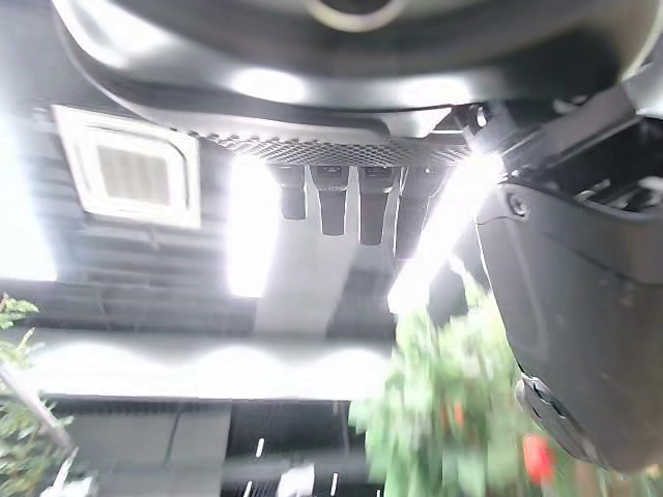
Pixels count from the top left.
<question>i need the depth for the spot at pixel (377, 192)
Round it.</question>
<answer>0.13 meters.</answer>
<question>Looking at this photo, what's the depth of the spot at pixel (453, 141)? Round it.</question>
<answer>0.07 meters.</answer>
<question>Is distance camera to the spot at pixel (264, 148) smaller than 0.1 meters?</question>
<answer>Yes.</answer>
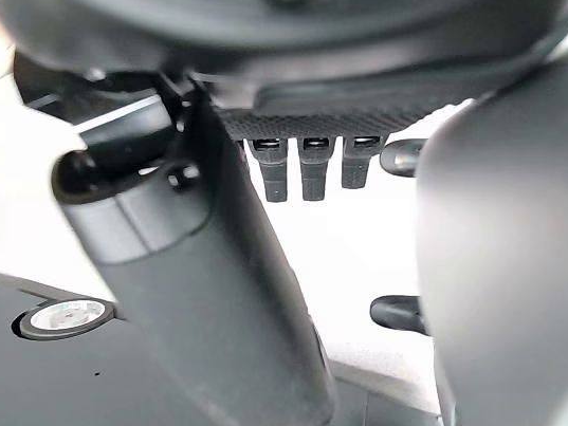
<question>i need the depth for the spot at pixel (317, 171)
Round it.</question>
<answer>0.19 meters.</answer>
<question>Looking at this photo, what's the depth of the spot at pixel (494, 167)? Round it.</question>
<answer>0.07 meters.</answer>
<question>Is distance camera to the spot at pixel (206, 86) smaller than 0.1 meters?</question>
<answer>Yes.</answer>
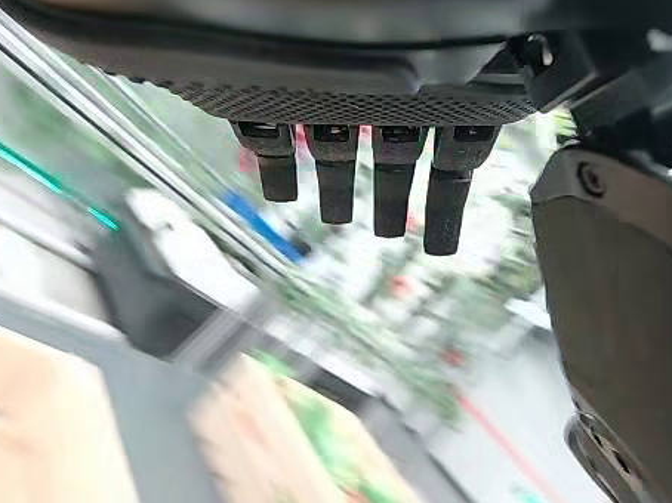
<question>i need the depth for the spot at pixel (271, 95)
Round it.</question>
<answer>0.09 meters.</answer>
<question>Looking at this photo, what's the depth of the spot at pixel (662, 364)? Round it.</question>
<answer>0.10 meters.</answer>
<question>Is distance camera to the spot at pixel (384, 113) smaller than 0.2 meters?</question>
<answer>Yes.</answer>
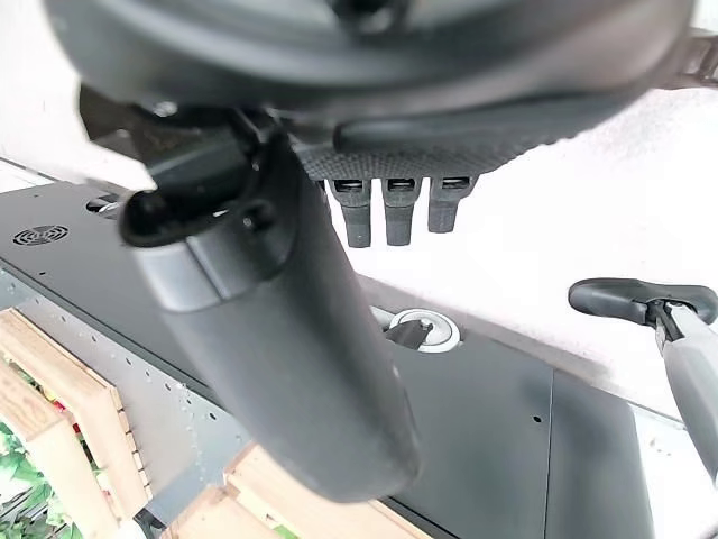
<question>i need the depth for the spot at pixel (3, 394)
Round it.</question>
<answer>0.59 meters.</answer>
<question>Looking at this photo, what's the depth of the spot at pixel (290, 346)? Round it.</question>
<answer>0.07 meters.</answer>
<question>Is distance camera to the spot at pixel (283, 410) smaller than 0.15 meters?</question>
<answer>Yes.</answer>
